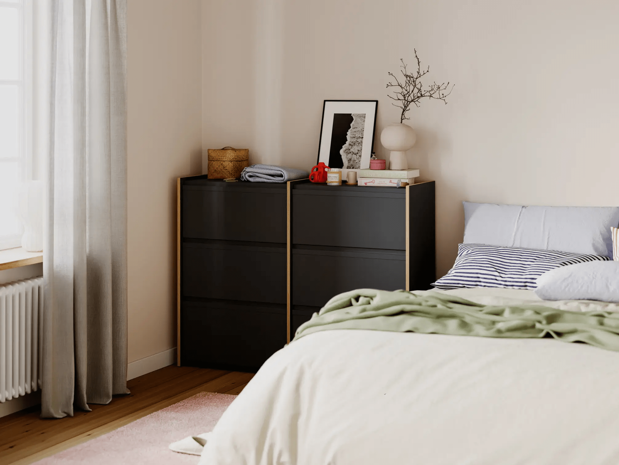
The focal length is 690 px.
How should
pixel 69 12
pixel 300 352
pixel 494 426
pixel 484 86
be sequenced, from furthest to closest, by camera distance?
pixel 484 86, pixel 69 12, pixel 300 352, pixel 494 426

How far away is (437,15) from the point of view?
12.2ft

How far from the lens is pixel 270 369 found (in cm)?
212

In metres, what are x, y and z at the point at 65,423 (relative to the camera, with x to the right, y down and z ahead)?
(-1.08, 0.85, 3.08)

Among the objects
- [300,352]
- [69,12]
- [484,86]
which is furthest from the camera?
[484,86]

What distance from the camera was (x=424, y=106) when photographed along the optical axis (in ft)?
12.4

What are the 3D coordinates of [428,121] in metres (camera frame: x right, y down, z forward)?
(0.65, -0.60, 3.78)

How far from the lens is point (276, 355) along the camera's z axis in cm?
221

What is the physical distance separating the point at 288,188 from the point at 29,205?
1.28m

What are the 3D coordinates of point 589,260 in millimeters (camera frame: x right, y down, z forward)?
(1260, 125, 3125)

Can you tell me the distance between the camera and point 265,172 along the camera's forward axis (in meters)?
3.82

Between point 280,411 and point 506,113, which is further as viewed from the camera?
point 506,113

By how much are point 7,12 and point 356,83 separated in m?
1.82

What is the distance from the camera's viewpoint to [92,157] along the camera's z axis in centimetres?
326

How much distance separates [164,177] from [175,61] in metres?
0.68

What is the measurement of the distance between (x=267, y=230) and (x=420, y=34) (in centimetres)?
135

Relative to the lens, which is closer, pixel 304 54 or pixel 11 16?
pixel 11 16

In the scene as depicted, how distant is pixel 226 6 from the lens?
419cm

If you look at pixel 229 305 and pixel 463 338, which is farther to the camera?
pixel 229 305

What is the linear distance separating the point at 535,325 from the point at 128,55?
255 centimetres

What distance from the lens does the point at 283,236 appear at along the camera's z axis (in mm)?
3719

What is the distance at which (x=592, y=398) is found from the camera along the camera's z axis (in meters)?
1.78

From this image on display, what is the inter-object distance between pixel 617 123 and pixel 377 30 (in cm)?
135
